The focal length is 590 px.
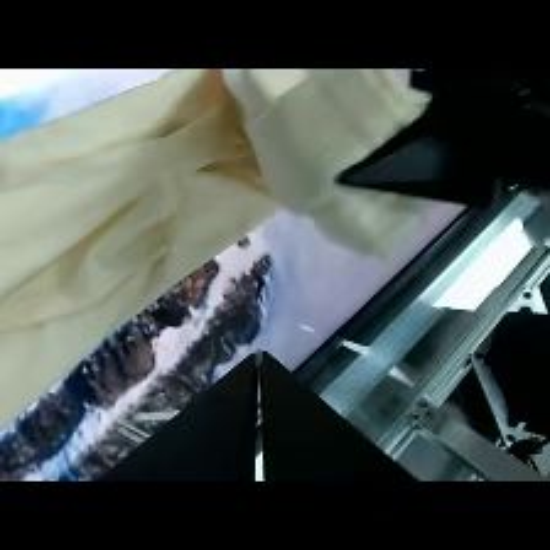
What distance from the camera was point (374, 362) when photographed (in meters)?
0.639

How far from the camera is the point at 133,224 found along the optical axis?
500 millimetres

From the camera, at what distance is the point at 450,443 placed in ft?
1.926

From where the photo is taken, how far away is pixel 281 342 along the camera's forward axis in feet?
1.969

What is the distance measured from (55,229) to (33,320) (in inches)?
2.85

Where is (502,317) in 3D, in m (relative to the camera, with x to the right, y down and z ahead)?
(0.306, 0.042, 0.732)

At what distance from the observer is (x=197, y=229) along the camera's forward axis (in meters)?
0.540

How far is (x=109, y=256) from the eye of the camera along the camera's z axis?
1.602ft

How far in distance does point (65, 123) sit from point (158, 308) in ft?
0.562

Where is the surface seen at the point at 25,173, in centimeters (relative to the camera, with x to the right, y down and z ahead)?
(-17.3, -8.4, 44.4)

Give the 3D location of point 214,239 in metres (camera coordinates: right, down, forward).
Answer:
(-0.038, -0.042, 0.553)

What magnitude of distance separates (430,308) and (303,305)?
0.173 meters

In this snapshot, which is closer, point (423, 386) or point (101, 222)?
point (101, 222)

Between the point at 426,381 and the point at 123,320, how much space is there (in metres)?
0.359

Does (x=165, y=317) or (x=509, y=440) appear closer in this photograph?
(x=165, y=317)

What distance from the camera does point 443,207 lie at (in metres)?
0.741

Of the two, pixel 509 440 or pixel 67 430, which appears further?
pixel 509 440

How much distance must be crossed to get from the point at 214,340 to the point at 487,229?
404 millimetres

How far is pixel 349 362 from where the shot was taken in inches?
24.44

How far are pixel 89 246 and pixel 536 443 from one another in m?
0.604

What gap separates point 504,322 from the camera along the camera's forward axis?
725mm
